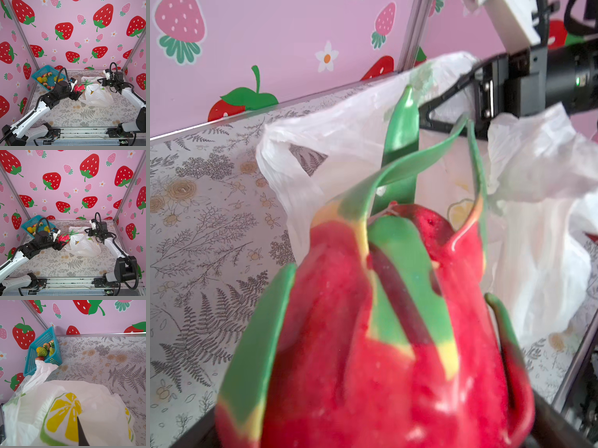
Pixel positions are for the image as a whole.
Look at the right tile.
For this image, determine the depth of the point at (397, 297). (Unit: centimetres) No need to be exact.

Close to 6 centimetres.

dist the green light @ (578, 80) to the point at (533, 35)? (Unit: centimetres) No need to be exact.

Roughly 5 centimetres.

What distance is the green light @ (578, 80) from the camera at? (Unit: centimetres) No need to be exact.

The green light @ (578, 80) sits about 22 centimetres away.

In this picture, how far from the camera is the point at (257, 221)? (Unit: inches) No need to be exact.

It's 17 inches away.

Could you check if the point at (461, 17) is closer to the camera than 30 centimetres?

no

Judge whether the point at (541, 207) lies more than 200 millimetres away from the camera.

no

